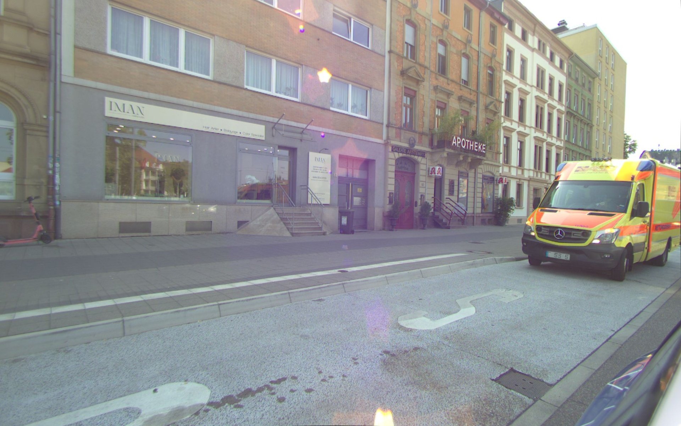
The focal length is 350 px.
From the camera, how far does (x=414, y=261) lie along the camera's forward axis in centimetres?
749

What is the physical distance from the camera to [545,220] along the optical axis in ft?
26.0

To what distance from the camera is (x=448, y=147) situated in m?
20.4

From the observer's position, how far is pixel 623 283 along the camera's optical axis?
275 inches

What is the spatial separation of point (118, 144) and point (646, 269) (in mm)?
19295

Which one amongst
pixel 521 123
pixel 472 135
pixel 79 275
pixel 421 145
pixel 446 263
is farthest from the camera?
pixel 521 123

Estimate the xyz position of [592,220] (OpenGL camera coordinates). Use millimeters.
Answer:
(5391, -230, -7404)

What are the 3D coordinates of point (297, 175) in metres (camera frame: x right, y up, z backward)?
(-1.67, 1.39, -15.19)

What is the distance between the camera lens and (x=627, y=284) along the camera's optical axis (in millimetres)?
6942

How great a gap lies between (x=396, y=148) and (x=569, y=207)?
11392 mm

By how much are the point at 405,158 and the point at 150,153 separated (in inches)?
519

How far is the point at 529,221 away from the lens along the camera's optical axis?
833 centimetres

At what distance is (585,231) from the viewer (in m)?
7.35

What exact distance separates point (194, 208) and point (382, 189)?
9766 mm

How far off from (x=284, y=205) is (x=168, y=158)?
7008 mm

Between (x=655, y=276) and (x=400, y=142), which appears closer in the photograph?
(x=655, y=276)

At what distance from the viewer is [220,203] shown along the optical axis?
1302 cm

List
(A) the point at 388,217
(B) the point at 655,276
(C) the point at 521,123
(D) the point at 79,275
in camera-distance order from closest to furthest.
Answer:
(D) the point at 79,275 < (B) the point at 655,276 < (A) the point at 388,217 < (C) the point at 521,123

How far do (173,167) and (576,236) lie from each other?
1349cm

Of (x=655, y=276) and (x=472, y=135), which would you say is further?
(x=472, y=135)

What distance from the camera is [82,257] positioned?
737 centimetres

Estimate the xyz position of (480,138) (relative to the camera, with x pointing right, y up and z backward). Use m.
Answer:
(9.44, 4.39, -22.99)

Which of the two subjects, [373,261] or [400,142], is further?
[400,142]
